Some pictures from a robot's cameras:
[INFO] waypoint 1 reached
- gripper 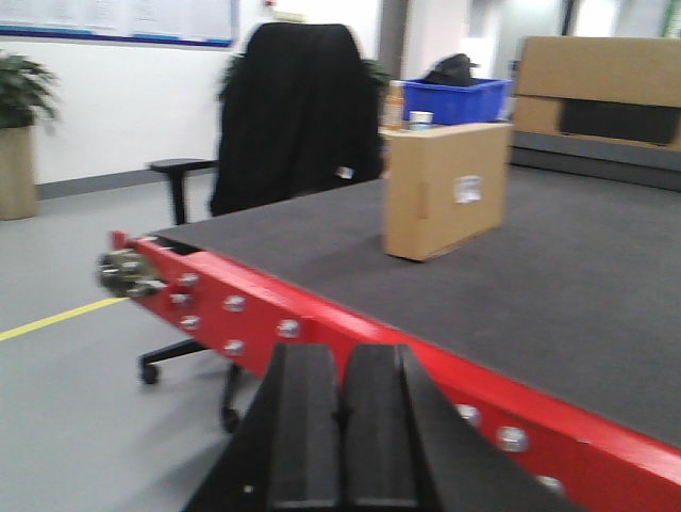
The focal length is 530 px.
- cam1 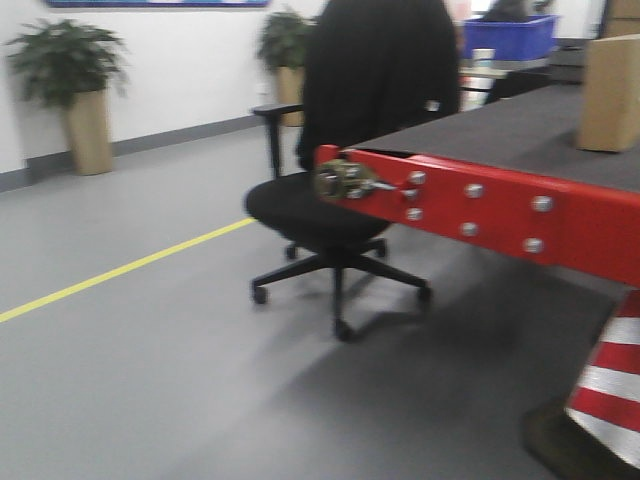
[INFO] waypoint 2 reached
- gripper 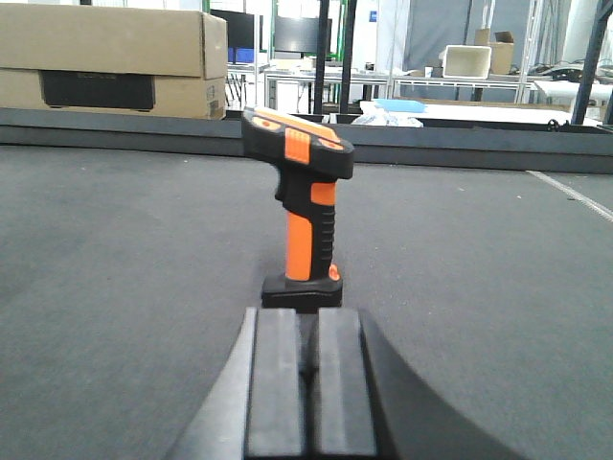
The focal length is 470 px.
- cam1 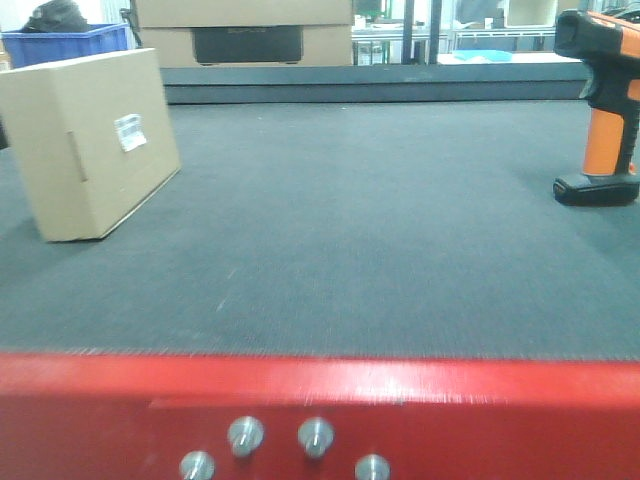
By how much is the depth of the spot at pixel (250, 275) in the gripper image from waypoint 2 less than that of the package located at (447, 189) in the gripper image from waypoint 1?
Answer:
0.13 m
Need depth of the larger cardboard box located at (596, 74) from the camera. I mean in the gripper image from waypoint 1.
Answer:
1.26 m
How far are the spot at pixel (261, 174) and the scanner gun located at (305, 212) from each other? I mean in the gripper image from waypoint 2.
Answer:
0.51 m
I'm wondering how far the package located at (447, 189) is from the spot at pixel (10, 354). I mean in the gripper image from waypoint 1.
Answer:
1.78 m
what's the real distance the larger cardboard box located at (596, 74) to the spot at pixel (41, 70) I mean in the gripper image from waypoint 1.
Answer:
3.08 m
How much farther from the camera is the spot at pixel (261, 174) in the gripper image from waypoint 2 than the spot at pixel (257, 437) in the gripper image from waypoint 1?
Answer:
0.84 m
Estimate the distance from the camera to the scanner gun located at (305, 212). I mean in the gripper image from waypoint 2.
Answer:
0.42 m
